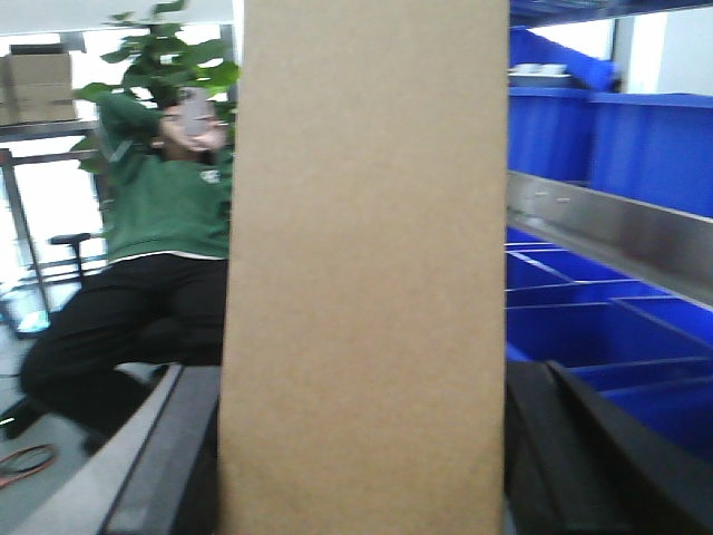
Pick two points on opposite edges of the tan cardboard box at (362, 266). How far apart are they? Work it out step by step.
Real span ≈ 4.5 cm
Edges: (231, 266), (504, 268)
Span in the image = √((504 − 231)² + (268 − 266)²) = 273 px
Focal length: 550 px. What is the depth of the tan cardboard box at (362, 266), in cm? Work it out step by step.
Distance = focal length × real span ÷ span in the image = 550 × 4.5 ÷ 273 = 9.1 cm
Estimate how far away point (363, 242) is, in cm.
9.0
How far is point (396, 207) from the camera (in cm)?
9.1
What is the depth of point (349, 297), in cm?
9.0
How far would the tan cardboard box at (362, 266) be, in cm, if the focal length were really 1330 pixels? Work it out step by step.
Distance = focal length × real span ÷ span in the image = 1330 × 4.5 ÷ 273 = 21.9 cm
